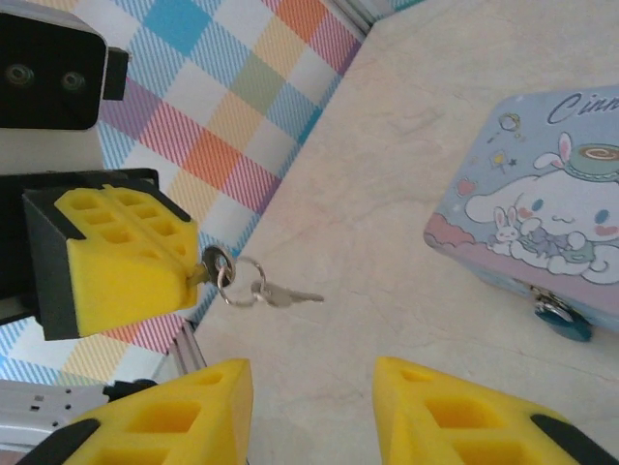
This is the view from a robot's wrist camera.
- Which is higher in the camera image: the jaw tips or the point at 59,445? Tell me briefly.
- In the camera image, the jaw tips appear higher than the point at 59,445.
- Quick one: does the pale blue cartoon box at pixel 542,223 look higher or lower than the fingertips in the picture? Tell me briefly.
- The pale blue cartoon box at pixel 542,223 is higher in the picture.
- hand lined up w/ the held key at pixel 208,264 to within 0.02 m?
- No
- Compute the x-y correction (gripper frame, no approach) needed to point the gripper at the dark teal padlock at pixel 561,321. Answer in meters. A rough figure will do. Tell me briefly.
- Move the gripper 0.16 m right and 0.08 m down.
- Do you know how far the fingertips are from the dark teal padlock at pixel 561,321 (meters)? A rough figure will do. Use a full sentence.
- The Euclidean distance from the gripper fingertips to the dark teal padlock at pixel 561,321 is 0.21 m.
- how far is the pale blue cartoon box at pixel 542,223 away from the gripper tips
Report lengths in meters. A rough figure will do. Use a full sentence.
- From the end effector fingertips to the pale blue cartoon box at pixel 542,223 it is 0.19 m.
